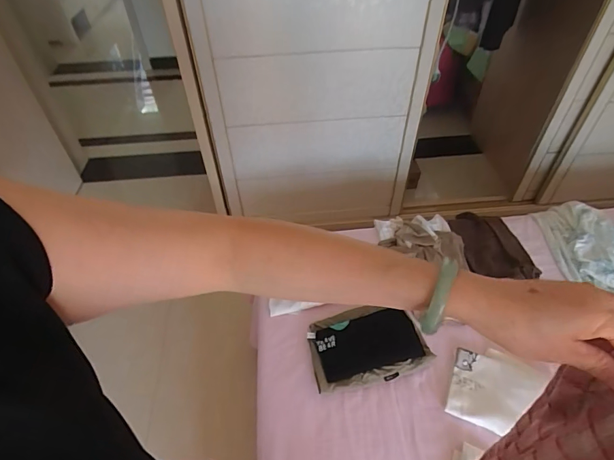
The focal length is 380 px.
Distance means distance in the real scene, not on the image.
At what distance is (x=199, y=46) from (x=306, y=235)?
3.427ft

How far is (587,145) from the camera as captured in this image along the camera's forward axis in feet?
5.366

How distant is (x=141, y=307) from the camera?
1.305 m

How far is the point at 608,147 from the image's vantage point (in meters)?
1.659

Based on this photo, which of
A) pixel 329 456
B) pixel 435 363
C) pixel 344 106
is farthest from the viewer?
pixel 344 106

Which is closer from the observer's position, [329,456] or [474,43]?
[329,456]

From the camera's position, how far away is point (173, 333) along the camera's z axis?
132.4cm

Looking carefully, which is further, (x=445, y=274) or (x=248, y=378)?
(x=248, y=378)

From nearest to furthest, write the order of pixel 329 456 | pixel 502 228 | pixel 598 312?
pixel 598 312
pixel 329 456
pixel 502 228

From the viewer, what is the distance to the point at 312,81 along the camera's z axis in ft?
4.442

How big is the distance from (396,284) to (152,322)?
1.211m

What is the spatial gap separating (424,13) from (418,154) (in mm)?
1255

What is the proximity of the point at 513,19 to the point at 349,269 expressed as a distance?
93.38 inches

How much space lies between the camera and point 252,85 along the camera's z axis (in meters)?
1.334

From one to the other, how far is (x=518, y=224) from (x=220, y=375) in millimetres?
1137

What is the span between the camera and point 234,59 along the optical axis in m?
1.247

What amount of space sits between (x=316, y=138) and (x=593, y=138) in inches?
46.47

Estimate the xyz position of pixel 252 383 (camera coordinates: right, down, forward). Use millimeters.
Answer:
(-186, 528, 1314)

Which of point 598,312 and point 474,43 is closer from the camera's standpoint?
point 598,312

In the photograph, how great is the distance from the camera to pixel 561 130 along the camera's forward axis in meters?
1.642

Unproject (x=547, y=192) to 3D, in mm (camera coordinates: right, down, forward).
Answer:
(1178, -182, 1871)

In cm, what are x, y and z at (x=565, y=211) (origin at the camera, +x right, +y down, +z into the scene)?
(88.0, -6.4, 130.1)

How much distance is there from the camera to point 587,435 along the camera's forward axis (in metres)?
0.295
